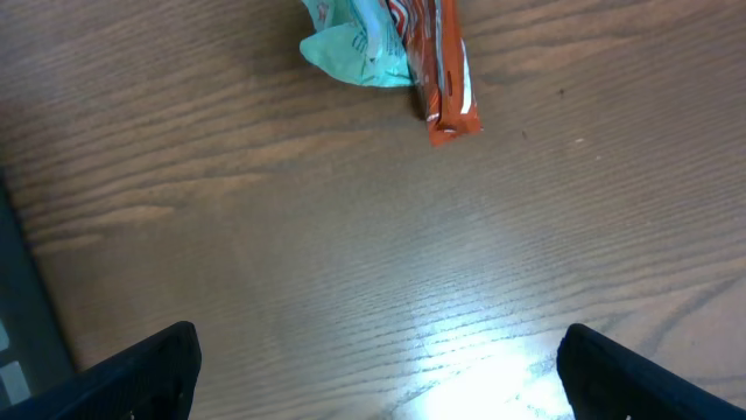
The distance from the fingertips to the teal packet at [353, 48] is 7.2 inches.
Lining the jaws up with the orange bar wrapper at [428, 51] requires a translation of 1.3 inches right and 2.3 inches up.
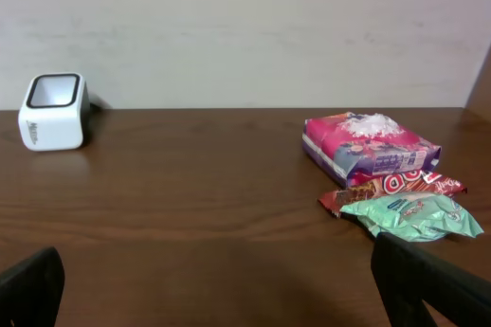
The distance from the fingertips to the teal snack packet at [418, 216] is 11.8 inches.
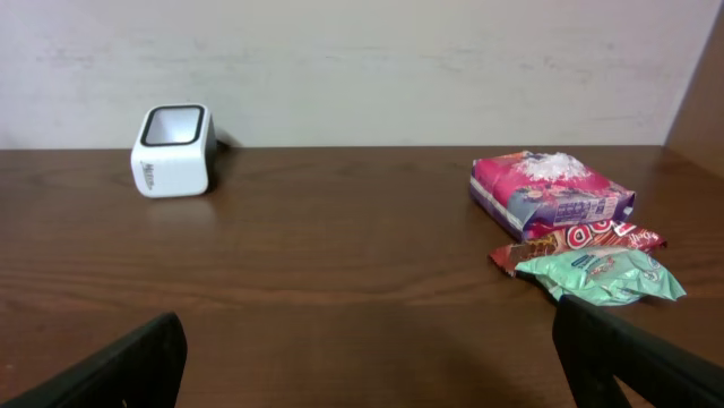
The distance from the fingertips to the teal snack packet at [609, 275] is 11.8 inches.
